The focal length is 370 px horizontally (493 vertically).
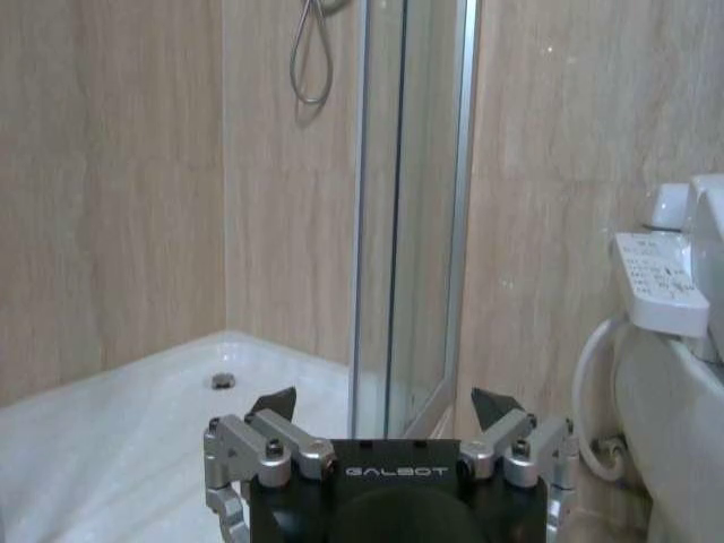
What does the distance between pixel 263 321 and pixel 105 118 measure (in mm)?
636

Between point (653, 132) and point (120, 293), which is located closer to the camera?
point (653, 132)

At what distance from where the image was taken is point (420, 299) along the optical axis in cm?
78.5

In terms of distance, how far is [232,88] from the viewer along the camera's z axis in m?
1.280

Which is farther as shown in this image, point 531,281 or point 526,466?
point 531,281

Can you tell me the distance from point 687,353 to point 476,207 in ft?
1.819

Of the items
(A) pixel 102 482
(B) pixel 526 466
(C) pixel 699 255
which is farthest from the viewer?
(A) pixel 102 482

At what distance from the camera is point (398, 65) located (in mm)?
595

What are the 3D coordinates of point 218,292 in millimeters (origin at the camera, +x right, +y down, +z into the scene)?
(-551, 40, 1359)

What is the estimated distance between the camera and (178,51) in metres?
1.161

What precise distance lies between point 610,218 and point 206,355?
3.932 feet

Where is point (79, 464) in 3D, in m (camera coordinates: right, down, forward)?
(-0.617, 0.299, 0.781)

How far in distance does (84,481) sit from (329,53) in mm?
1009

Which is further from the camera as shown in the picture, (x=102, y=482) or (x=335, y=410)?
(x=335, y=410)

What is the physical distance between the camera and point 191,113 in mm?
1215

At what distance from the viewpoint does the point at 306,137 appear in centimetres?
117.1

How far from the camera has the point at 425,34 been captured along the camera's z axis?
0.686 metres

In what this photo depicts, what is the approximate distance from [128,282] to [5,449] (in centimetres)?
40.1

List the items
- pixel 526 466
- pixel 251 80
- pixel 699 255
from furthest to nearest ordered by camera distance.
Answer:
1. pixel 251 80
2. pixel 699 255
3. pixel 526 466

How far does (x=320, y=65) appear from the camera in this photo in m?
1.129

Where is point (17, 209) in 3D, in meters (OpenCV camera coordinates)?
(-0.814, -0.118, 0.850)

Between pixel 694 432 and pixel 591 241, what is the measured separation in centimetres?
47.7

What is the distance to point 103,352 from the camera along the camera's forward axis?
1.028m
